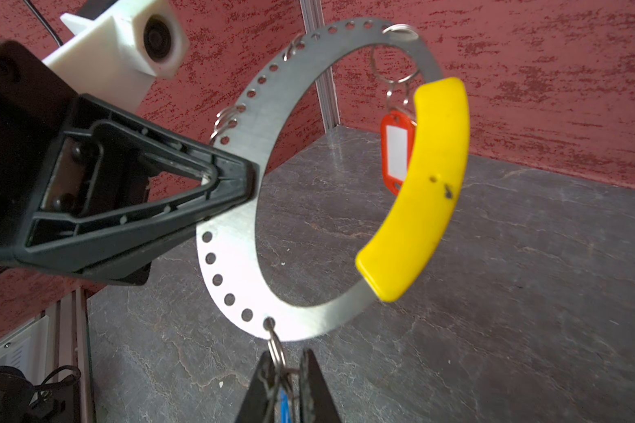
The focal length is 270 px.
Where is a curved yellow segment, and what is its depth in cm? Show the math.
Pixel: (391, 259)
Edges: (381, 299), (460, 80)
Apparent span = sqrt((460 - 381)**2 + (299 - 80)**2) = 233 px
Real span ~ 8.2 cm
Distance from the camera = focal length * real span / apparent span = 270 * 8.2 / 233 = 9.5 cm
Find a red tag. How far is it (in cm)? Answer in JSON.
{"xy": [397, 129], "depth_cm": 13.1}
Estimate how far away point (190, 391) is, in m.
0.343
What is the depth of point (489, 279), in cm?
33.6
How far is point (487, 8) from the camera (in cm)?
40.4
